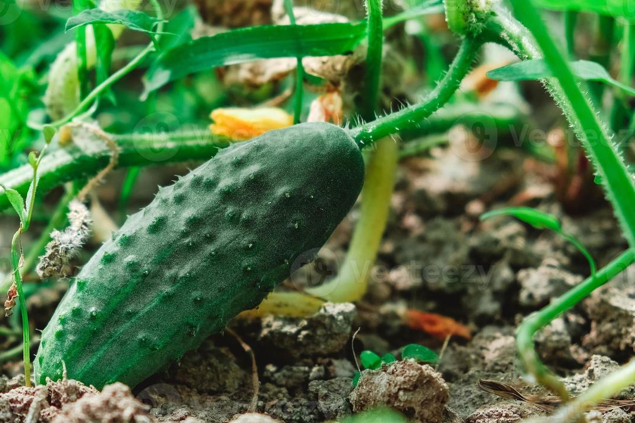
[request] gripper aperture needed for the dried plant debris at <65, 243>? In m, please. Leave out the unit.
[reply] 0.009
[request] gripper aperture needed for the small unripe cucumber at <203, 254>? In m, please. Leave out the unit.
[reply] 0.038
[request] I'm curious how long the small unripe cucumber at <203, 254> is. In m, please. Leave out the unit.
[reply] 0.105
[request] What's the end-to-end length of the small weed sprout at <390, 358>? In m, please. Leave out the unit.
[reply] 0.024
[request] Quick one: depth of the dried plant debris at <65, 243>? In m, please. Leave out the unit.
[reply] 0.291
